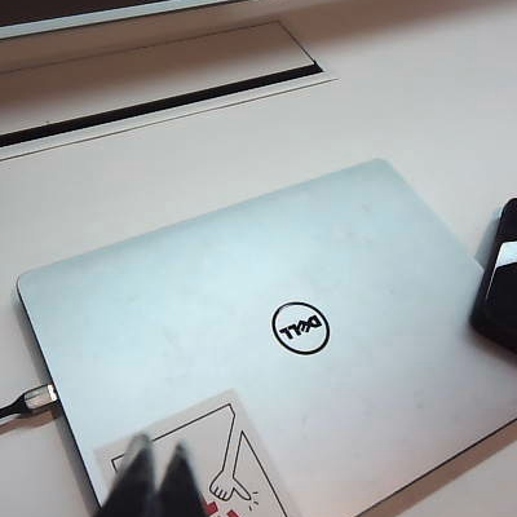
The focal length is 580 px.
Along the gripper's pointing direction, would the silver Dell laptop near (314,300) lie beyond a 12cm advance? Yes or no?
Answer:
Yes
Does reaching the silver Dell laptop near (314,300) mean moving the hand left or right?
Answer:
Right
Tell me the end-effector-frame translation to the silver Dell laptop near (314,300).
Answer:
Right 7.5cm, down 16.2cm, forward 27.6cm
